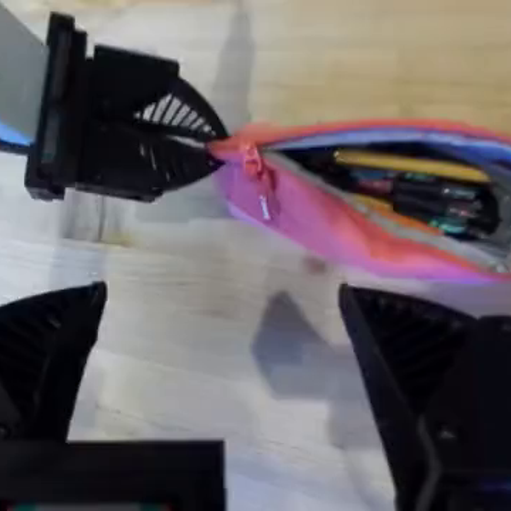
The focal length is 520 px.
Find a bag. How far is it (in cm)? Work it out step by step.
Pixel: (286, 193)
Endpoints: (383, 275), (391, 120)
Apparent span = sqrt((391 - 383)**2 + (275 - 120)**2) = 155 px
Actual span ~ 9.2 cm
Distance from the camera = focal length * actual span / apparent span = 520 * 9.2 / 155 = 30.9 cm
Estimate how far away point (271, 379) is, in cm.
39.5
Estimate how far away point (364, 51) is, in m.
0.409
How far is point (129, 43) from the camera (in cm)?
48.9
